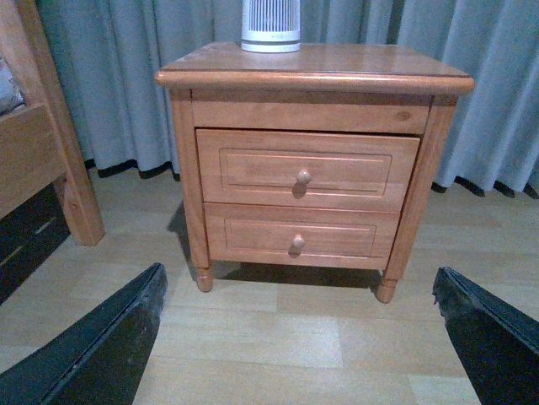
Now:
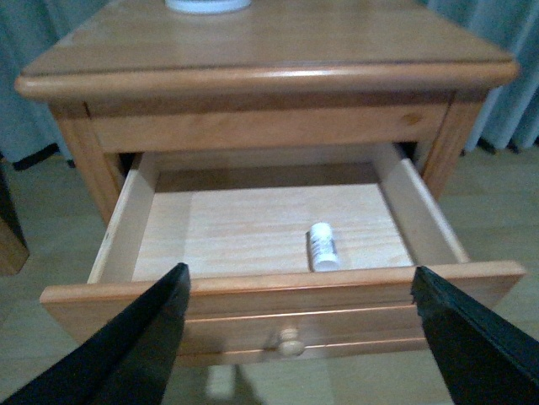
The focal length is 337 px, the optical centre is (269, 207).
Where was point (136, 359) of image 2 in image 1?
on the gripper
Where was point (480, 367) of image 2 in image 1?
on the gripper
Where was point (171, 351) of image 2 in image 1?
on the gripper
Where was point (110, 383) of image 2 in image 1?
on the gripper
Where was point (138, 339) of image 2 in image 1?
on the gripper
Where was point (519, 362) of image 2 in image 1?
on the gripper
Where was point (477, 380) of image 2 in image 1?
on the gripper
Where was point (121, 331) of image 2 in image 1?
on the gripper
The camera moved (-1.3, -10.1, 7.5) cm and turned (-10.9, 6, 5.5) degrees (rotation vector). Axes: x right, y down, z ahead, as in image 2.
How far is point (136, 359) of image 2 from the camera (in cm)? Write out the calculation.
Same point in image 1: it moves with the camera, so can't triangulate
Depth ≈ 6.9 cm
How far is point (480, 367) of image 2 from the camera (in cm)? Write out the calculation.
Same point in image 1: it moves with the camera, so can't triangulate
Depth ≈ 7.4 cm
